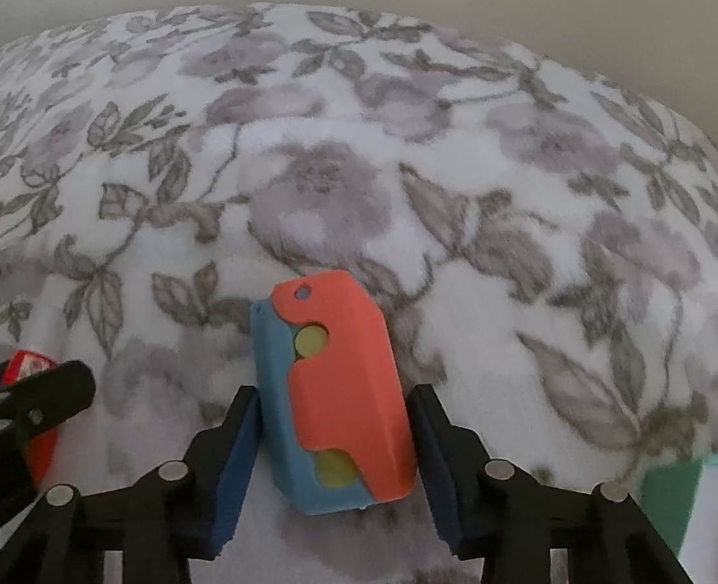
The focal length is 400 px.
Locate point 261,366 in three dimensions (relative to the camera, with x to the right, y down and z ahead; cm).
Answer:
(-2.9, 2.2, 11.5)

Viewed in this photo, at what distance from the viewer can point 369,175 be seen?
0.503 ft

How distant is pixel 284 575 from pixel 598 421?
11.6 cm

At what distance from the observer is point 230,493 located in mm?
76

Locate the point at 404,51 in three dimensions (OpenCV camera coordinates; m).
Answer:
(0.031, -0.152, 0.217)

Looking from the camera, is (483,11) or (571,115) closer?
(571,115)

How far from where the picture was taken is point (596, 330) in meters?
0.132

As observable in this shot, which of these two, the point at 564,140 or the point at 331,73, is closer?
the point at 564,140

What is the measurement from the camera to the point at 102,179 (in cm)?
17.5

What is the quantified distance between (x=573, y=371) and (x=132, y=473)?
0.159m

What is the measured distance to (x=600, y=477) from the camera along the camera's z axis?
0.108 m

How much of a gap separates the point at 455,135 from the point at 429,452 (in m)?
0.147

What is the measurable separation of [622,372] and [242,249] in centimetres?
15.4

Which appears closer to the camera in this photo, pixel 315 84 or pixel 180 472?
pixel 180 472

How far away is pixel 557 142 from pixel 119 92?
0.281 metres

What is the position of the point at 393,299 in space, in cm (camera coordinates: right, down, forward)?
(1.2, 0.2, 13.8)

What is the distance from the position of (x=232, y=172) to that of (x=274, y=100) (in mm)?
59

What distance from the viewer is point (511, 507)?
64 millimetres

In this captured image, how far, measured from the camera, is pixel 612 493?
6.4cm

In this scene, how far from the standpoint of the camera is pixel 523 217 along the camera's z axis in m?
0.140

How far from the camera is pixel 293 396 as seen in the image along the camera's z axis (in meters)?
0.105

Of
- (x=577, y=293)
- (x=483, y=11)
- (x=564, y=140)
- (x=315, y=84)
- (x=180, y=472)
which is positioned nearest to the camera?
(x=180, y=472)

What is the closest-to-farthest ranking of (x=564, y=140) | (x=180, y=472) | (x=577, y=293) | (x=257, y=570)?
(x=180, y=472)
(x=257, y=570)
(x=577, y=293)
(x=564, y=140)
